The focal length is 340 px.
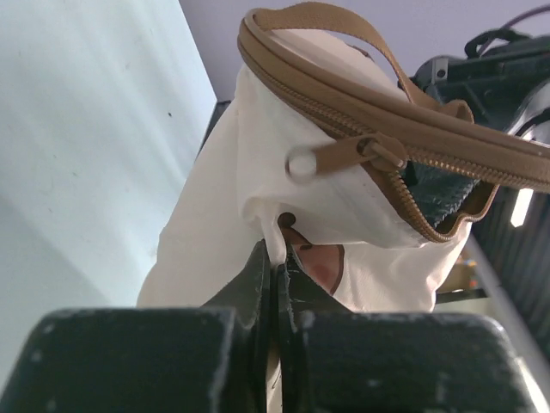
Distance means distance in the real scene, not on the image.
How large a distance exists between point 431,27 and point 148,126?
22.15 inches

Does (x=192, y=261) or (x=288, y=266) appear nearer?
(x=288, y=266)

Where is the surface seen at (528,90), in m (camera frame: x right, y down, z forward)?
(0.168, -0.079, 0.222)

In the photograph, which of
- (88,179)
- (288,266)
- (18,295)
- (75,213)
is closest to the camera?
(288,266)

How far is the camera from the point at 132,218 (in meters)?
0.33

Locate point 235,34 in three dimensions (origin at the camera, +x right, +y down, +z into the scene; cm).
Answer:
(-8.4, -33.9, 65.0)

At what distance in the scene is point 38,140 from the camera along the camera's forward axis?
0.23 meters

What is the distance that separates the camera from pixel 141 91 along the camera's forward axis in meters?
0.38

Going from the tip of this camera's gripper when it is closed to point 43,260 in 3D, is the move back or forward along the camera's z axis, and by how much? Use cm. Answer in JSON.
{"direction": "forward", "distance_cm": 7.3}

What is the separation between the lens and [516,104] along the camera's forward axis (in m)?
0.22

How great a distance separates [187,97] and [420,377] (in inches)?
21.44

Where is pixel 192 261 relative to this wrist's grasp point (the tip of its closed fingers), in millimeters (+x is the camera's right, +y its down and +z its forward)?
(-42, 9, 22)

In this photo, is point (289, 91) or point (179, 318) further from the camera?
point (289, 91)

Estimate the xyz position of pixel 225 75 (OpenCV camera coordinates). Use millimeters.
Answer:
(-110, -280, 701)

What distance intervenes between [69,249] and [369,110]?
237 mm

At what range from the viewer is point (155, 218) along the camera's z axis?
370 mm

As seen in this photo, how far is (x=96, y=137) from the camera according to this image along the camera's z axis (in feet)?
0.97

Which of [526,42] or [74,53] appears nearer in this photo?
[526,42]

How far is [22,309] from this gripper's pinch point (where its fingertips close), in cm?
16.9

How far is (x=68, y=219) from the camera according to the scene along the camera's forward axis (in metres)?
0.25

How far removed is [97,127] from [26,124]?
74 mm

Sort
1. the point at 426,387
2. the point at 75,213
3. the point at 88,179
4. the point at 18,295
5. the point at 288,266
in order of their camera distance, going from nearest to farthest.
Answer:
the point at 426,387 < the point at 288,266 < the point at 18,295 < the point at 75,213 < the point at 88,179

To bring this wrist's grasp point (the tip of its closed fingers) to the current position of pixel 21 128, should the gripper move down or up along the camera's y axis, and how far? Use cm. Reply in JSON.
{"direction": "up", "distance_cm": 7.2}

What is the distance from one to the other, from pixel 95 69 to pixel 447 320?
0.36 m

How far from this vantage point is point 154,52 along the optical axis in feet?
1.42

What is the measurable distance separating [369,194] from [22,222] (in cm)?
21.7

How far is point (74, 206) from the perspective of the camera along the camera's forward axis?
257mm
